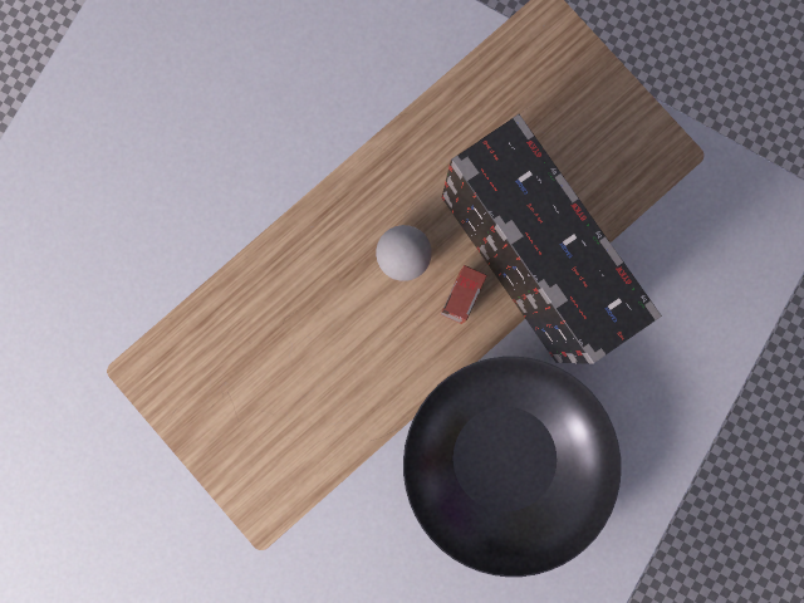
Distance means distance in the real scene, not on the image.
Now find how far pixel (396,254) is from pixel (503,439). 9 inches
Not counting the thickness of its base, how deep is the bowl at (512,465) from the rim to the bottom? 2 inches
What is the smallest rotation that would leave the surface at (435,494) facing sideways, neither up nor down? 56 degrees
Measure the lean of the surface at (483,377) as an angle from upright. 49 degrees
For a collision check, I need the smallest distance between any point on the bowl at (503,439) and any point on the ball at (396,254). 4 inches
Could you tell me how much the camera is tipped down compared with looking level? 86 degrees
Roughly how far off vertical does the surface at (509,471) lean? 90 degrees
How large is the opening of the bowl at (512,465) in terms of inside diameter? 8 inches
